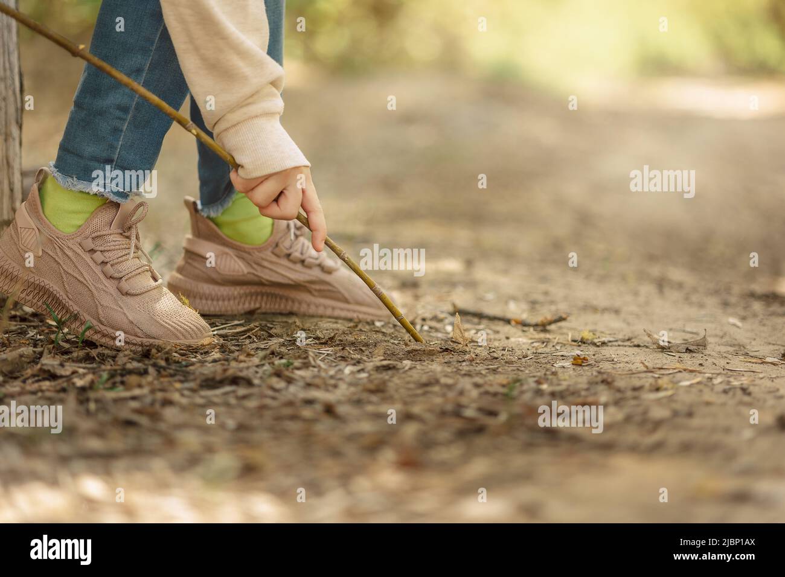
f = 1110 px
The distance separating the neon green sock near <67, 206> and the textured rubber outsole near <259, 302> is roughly 25 cm.
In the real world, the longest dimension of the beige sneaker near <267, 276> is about 23 cm.
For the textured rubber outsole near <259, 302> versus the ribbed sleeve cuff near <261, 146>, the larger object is the textured rubber outsole.
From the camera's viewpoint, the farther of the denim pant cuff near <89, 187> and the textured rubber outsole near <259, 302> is the textured rubber outsole.
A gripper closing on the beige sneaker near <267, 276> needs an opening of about 10 cm.
